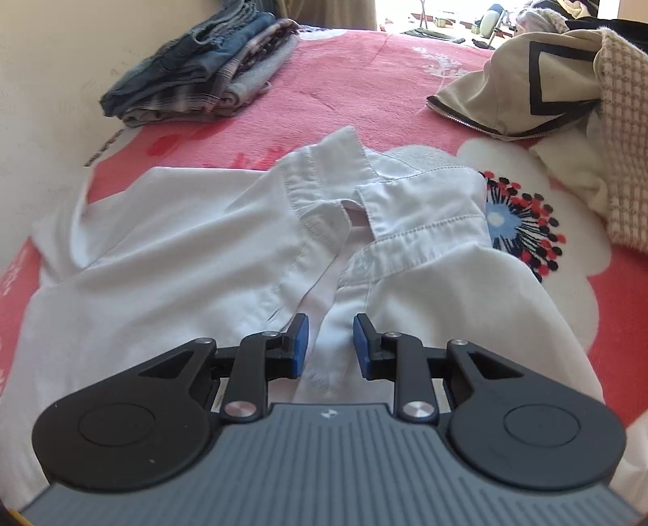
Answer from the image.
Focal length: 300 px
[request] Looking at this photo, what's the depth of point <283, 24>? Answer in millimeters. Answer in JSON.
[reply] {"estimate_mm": 379}
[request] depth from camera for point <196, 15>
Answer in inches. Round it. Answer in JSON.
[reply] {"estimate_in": 40}
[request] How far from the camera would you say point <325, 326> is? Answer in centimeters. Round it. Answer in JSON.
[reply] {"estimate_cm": 16}
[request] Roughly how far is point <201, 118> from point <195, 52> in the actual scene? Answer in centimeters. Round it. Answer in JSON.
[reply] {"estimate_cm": 9}
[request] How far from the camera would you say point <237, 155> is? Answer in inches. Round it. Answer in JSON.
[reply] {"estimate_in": 12}
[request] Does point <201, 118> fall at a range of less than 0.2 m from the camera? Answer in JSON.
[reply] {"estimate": false}
